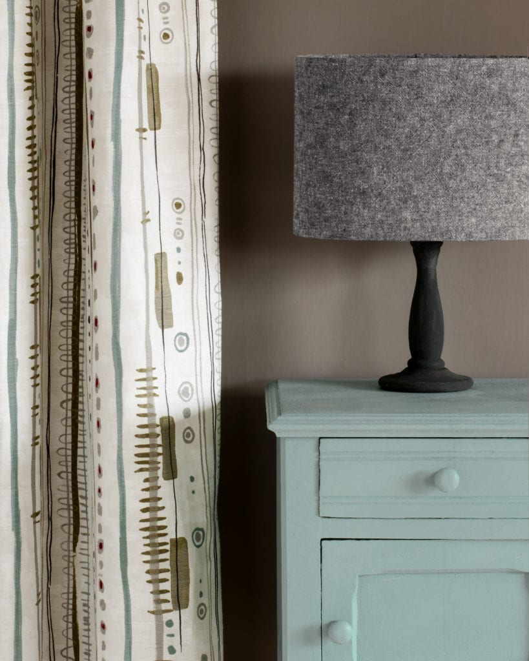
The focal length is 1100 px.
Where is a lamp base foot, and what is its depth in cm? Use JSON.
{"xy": [425, 381], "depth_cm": 149.1}
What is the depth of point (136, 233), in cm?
145.9
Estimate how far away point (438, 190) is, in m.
1.366
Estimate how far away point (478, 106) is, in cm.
136.0
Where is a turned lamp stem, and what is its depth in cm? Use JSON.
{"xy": [425, 334], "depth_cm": 150.5}
